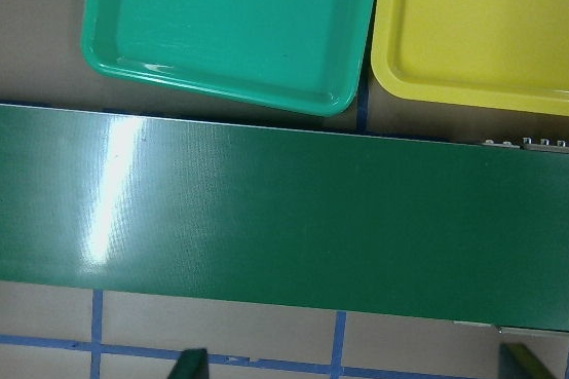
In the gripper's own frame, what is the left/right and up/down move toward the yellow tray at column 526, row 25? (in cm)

18.2cm to the right, 17.3cm up

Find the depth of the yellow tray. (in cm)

44.1cm

